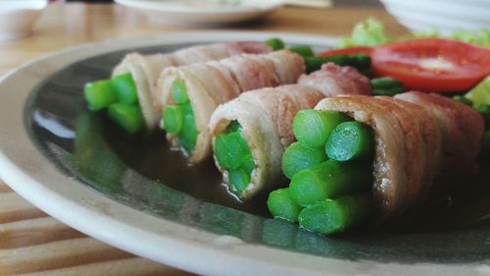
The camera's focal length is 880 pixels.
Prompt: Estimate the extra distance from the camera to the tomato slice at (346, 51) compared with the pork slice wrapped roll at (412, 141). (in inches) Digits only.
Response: 4.7

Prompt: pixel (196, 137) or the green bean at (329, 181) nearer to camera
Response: green bean at (329, 181)

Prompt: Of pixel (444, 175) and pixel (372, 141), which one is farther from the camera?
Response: pixel (444, 175)

